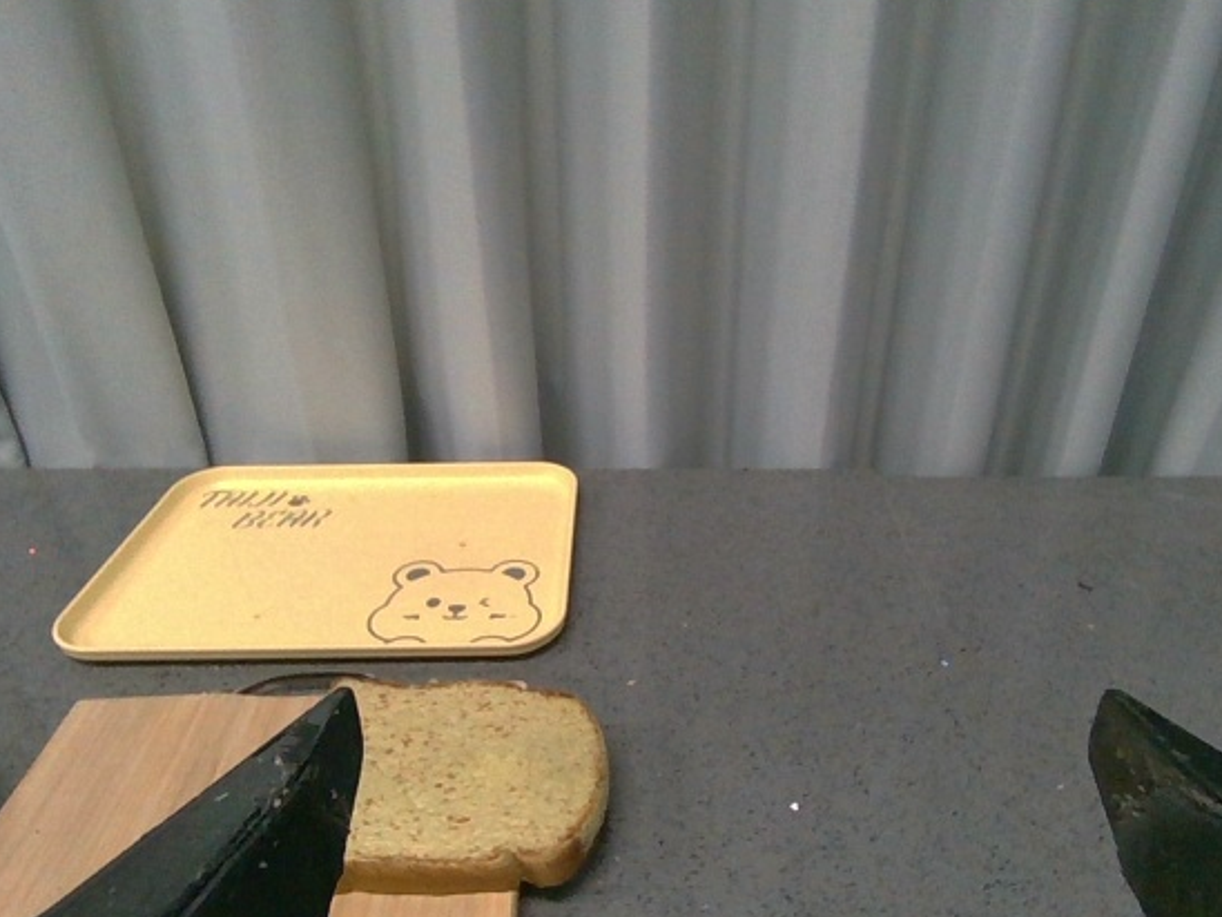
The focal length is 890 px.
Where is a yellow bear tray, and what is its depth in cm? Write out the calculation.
Location: (273, 558)
Edges: (102, 565), (570, 558)
Size in the image = sqrt((570 - 102)**2 + (565 - 558)**2) = 468 px
True size ~ 31.8 cm
Depth = focal length * true size / size in the image = 890 * 31.8 / 468 = 60.5 cm
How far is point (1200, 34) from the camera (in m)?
0.56
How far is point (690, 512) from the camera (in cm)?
67.9
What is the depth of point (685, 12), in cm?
58.6
